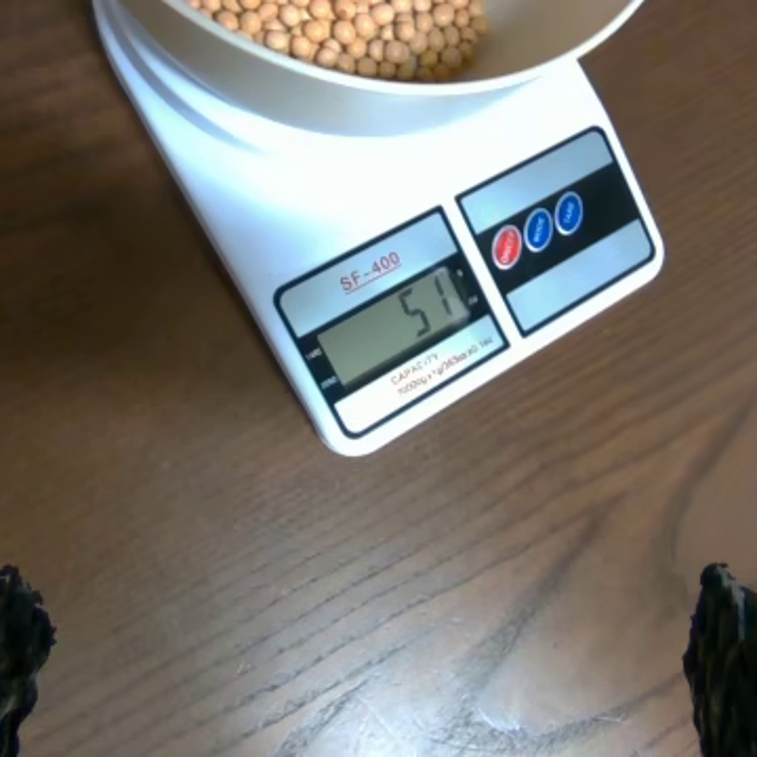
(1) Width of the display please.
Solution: From the image, the width of the display is estimated at 0.019 metres.
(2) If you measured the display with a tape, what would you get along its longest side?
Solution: The maximum extent of the display is roughly 0.051 metres.
